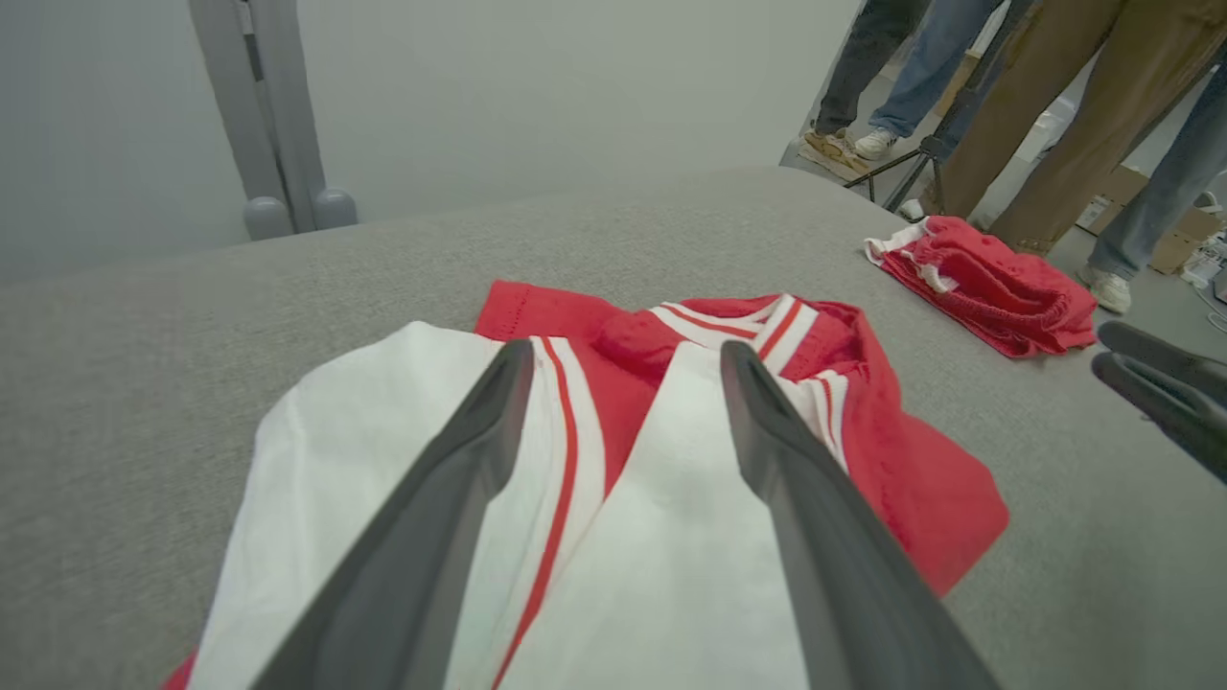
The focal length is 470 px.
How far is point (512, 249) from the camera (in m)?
0.283
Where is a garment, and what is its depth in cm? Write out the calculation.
Pixel: (999, 290)
Endpoints: (909, 227), (1079, 346)
Size in pixels = √((1079 − 909)² + (346 − 227)²) = 208 px
Physical size ≈ 15.5 cm
Depth = focal length × physical size ÷ size in pixels = 470 × 15.5 ÷ 208 = 35.0 cm
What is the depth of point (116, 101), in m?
0.351
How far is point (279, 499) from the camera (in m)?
0.133
